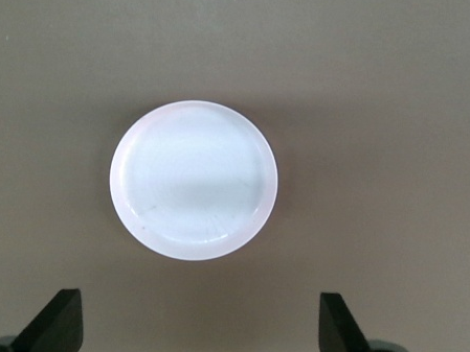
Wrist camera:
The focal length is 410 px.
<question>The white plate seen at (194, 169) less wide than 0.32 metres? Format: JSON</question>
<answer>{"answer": true}</answer>
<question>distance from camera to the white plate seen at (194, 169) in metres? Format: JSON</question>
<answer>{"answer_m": 0.458}</answer>
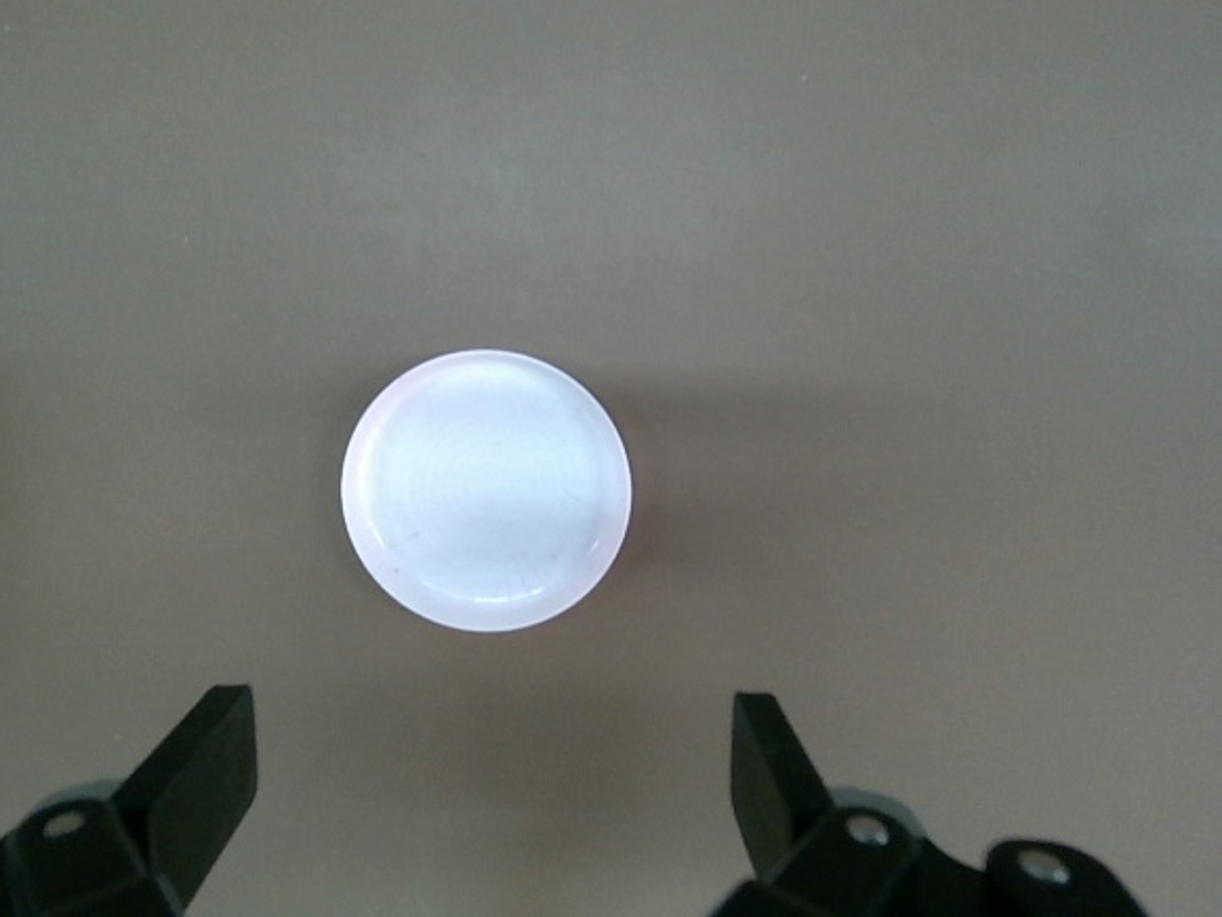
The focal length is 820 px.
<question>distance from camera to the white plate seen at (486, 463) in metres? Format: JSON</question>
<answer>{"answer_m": 0.530}</answer>
